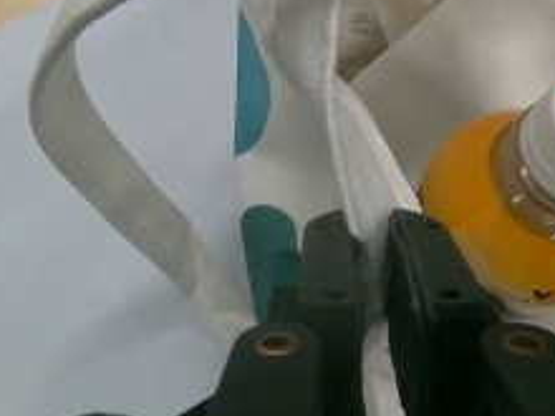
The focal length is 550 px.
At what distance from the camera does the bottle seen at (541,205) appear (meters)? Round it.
0.13 m
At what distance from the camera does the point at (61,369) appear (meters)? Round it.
0.25 m
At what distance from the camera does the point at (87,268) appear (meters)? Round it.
0.27 m
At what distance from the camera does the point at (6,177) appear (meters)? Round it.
0.29 m
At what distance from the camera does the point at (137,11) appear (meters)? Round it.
0.33 m
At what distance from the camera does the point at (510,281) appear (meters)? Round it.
0.14 m
